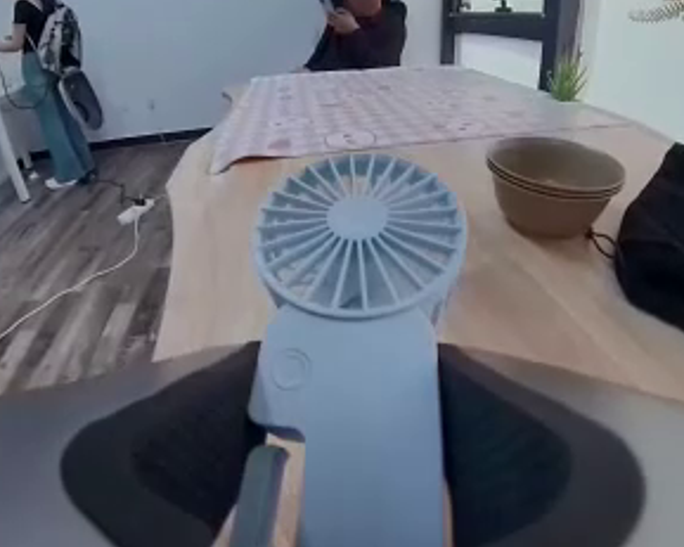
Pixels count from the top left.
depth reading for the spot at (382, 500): 8.4 cm
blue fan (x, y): (349, 280)
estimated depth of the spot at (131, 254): 159.4 cm
